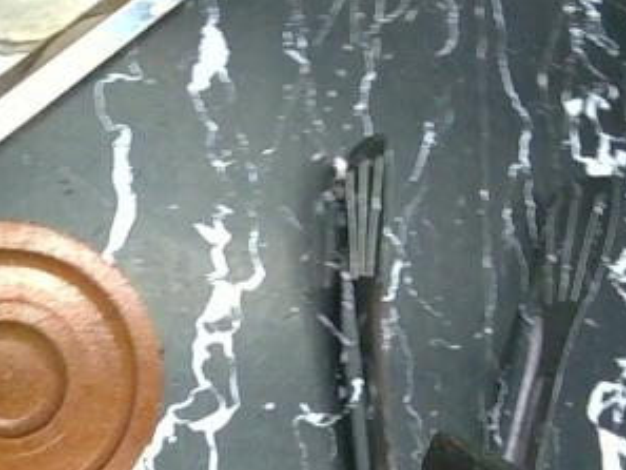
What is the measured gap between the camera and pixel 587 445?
1.250ft

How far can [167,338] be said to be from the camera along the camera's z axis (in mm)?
305

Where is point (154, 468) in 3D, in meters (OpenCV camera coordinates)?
(-0.058, 0.086, 0.295)

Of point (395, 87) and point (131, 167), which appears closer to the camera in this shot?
point (131, 167)

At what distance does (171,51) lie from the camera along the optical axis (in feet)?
1.07

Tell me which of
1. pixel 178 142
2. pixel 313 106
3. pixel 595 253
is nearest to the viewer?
pixel 178 142

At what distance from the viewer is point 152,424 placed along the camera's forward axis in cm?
28.8

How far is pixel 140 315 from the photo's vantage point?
292 millimetres

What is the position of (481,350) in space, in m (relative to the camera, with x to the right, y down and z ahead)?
(0.071, 0.050, 0.365)

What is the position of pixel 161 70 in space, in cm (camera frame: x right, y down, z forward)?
(-5.9, -6.3, 32.3)

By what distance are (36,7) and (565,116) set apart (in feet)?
0.79

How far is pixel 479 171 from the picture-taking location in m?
0.38

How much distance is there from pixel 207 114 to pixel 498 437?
0.18 meters

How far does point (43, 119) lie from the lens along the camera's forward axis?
0.982 ft

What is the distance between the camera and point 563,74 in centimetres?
40.7

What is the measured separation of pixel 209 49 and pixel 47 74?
67 mm

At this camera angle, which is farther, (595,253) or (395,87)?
(595,253)

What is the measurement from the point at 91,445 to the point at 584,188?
9.88 inches

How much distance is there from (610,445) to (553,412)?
3.4cm

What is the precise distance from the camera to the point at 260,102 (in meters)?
0.34

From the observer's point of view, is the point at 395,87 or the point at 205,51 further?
the point at 395,87

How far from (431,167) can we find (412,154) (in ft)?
0.03

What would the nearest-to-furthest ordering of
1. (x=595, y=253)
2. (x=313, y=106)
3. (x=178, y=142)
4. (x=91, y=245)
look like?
(x=91, y=245), (x=178, y=142), (x=313, y=106), (x=595, y=253)
